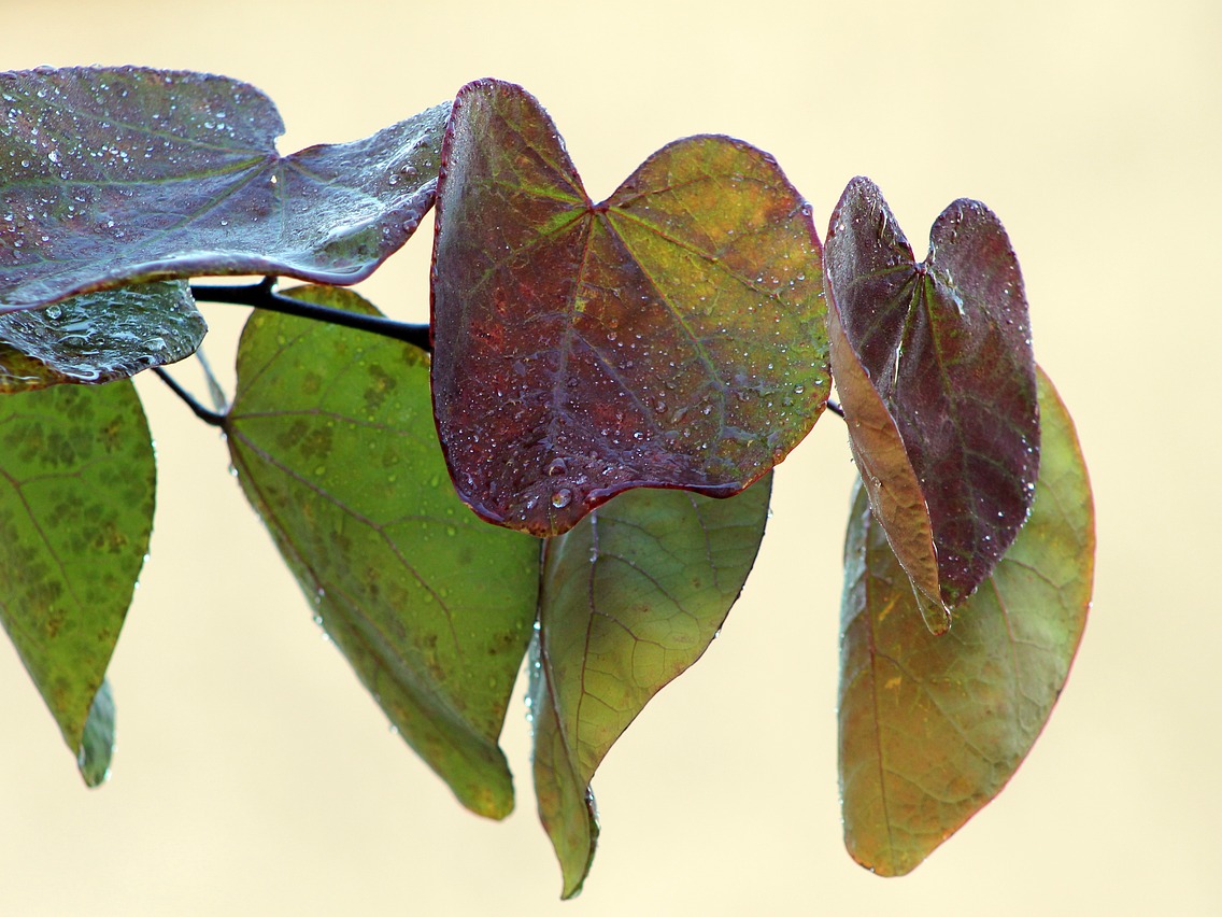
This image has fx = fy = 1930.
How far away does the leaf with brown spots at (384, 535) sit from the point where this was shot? 318 millimetres
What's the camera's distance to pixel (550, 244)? 267 millimetres
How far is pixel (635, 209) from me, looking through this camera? 274 millimetres
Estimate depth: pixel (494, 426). 249 millimetres
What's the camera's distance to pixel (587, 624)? 294 millimetres
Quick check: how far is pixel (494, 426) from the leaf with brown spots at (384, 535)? 73 millimetres
